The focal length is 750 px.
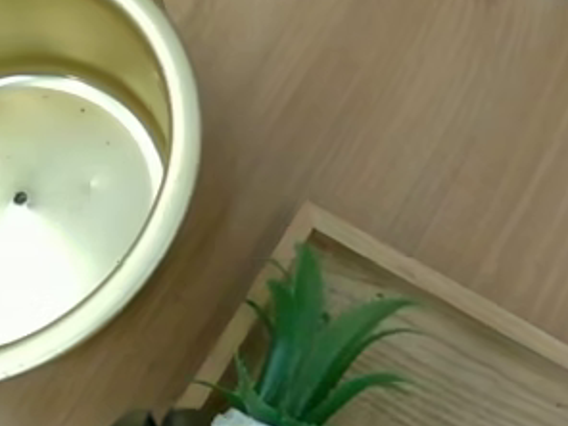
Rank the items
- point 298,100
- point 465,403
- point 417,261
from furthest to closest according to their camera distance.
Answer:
point 298,100
point 417,261
point 465,403

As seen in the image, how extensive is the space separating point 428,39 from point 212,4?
9.8cm

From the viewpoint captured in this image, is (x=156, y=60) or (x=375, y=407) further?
(x=375, y=407)

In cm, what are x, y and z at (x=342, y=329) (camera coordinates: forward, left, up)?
(23.4, -1.8, -3.7)

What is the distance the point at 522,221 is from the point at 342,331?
10.8 cm

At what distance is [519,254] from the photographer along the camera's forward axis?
0.977 ft

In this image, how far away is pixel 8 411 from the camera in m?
0.280

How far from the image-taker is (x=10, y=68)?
0.318m

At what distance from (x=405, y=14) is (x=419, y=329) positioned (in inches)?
5.62

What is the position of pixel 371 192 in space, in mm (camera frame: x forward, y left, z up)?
(308, -35, 8)

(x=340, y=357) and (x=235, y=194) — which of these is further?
(x=235, y=194)

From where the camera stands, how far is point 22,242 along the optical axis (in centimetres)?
30.0

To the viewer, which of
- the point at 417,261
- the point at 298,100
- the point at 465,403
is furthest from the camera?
the point at 298,100

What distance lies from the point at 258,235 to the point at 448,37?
0.122 metres

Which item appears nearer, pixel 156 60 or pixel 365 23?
pixel 156 60

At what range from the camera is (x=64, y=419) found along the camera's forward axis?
0.279m

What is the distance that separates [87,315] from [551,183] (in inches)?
7.62

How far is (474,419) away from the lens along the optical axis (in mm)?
268

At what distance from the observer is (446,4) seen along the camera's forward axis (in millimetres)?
337

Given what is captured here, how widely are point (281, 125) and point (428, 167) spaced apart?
0.211ft

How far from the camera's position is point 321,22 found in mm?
335

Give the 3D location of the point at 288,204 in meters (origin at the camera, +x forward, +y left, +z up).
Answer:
(0.307, -0.002, 0.003)

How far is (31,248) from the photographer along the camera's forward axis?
11.79 inches
